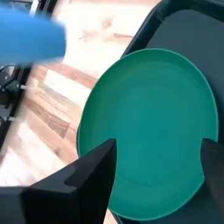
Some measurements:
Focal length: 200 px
[request] If the hand keeps moving straight where it points, how far until the fingertips are level with the plate near x=147, y=124?
[a] 0.118 m
[b] 0.040 m
[c] 0.069 m
[d] 0.200 m
[reply] d
